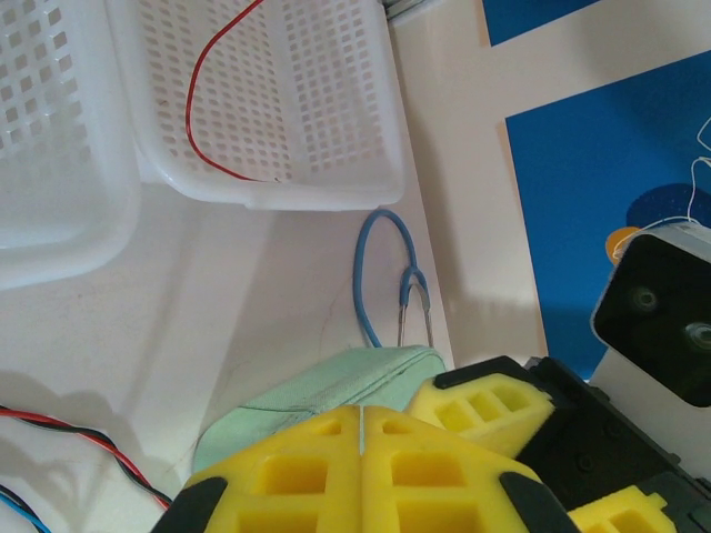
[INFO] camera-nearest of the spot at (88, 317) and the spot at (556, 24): the spot at (88, 317)
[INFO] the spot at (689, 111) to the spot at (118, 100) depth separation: 13.9 inches
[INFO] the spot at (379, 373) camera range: 14.7 inches
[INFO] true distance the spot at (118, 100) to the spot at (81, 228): 2.4 inches
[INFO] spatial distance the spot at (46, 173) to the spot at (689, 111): 26.9 inches
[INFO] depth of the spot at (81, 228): 7.4 inches
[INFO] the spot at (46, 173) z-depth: 8.2 inches
